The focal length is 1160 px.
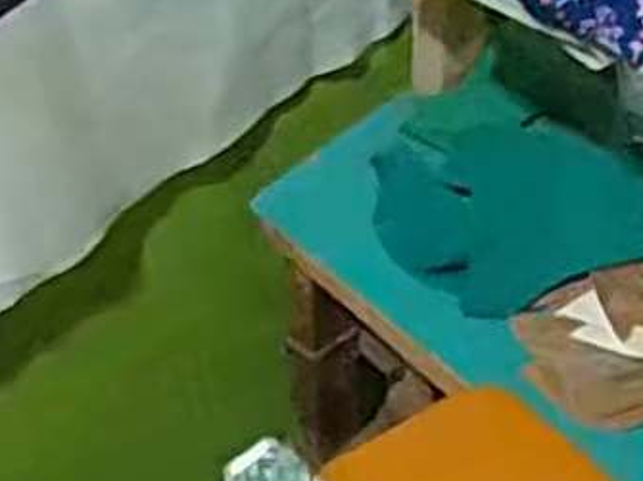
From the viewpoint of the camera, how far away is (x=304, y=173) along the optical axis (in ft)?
3.196

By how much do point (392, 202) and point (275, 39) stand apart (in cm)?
16.5

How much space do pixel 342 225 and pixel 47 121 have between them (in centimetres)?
25.1

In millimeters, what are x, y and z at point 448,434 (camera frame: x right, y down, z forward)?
(91, 137, 845)

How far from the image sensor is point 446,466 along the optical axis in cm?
84.5

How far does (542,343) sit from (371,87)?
0.338 m

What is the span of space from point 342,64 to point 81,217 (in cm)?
28.5

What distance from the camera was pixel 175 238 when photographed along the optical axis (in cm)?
114.2

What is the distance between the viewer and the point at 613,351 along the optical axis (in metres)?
0.809

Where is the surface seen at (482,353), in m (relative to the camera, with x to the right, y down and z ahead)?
(0.118, 0.082, 0.854)

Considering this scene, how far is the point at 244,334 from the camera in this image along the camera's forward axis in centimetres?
120.0

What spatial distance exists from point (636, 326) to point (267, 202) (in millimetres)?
317

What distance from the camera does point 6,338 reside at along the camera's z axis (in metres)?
1.095

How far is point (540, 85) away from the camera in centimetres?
97.9

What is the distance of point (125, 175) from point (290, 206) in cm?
13.9

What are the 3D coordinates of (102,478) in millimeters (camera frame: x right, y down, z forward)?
(-208, 225, 1165)

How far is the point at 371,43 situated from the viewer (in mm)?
1039

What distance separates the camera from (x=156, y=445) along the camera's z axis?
118.6 centimetres
